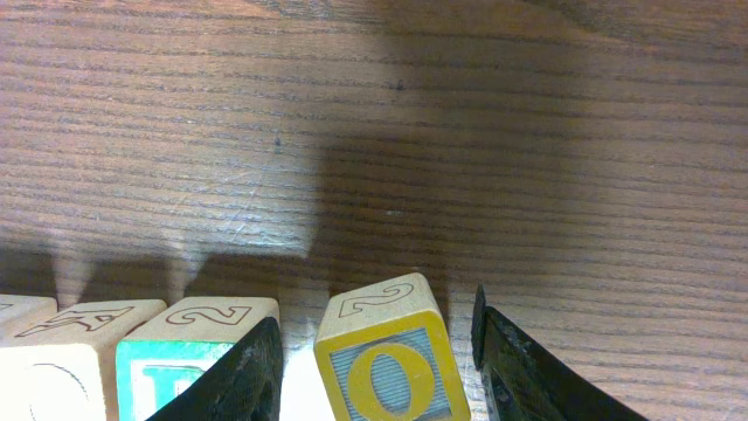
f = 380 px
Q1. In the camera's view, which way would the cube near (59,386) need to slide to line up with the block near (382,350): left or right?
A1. Right

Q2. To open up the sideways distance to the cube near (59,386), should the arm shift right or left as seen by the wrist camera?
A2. Right

